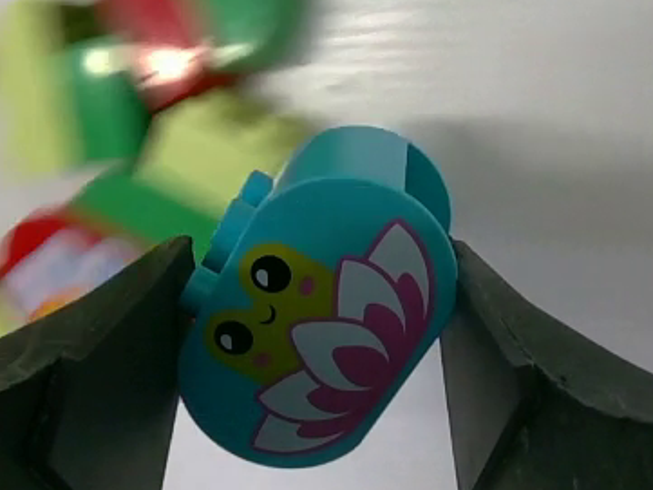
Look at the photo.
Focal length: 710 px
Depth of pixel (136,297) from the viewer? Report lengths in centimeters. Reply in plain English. Depth: 11.2 cm.
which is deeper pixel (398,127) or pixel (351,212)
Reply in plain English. I think pixel (398,127).
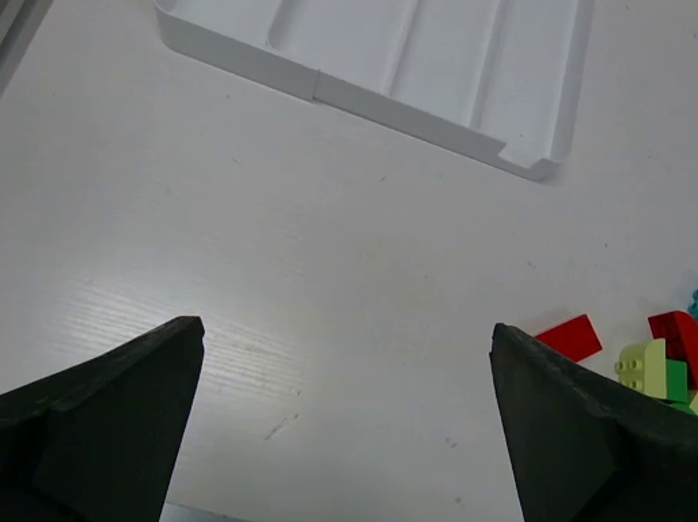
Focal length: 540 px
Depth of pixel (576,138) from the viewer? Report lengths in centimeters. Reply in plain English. Depth: 48.2 cm.
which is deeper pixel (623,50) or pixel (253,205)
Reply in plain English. I think pixel (623,50).
